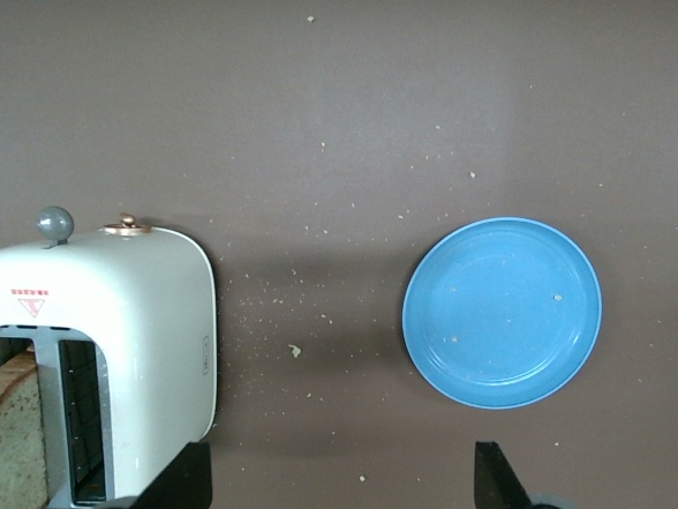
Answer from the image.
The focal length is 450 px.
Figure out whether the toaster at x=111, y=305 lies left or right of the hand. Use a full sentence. Horizontally, the toaster at x=111, y=305 is offset from the gripper to the left.
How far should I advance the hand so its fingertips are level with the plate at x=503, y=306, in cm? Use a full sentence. Along where the gripper points, the separation between its tips and the plate at x=503, y=306 is 29.9 centimetres.
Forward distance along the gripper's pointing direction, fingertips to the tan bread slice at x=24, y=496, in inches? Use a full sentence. The approach depth from the fingertips to the tan bread slice at x=24, y=496 is about 5.0 inches.
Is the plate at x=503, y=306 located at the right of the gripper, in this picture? Yes
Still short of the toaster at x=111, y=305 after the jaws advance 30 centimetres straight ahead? No
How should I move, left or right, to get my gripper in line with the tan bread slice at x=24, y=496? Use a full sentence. Relative to the end effector, the tan bread slice at x=24, y=496 falls on the left.
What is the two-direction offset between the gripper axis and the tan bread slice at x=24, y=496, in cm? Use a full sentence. To line the gripper up with the tan bread slice at x=24, y=496 in its own frame, it should move 22.6 centimetres to the left and 9.5 centimetres down.
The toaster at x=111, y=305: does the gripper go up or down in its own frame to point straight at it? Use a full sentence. To aim directly at the toaster at x=111, y=305, the end effector must shift, in its own frame, up.
